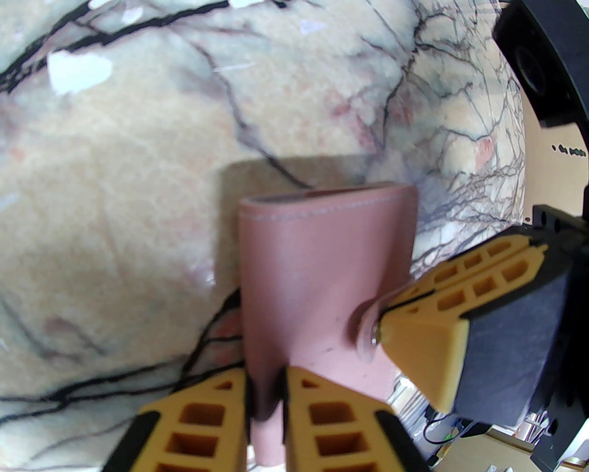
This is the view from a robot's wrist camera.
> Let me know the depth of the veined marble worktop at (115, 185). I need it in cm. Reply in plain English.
Somewhere near 6.1cm.
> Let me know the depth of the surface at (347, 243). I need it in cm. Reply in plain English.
Somewhere near 8.5cm.
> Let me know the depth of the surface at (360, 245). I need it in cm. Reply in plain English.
Somewhere near 8.8cm.
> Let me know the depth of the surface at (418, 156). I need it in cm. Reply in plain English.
Somewhere near 12.7cm.
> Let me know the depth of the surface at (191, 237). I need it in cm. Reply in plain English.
Somewhere near 7.4cm.
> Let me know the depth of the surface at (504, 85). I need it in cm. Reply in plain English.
Somewhere near 23.4cm.
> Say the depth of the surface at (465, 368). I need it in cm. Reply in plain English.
It's roughly 6.5cm from the lens.
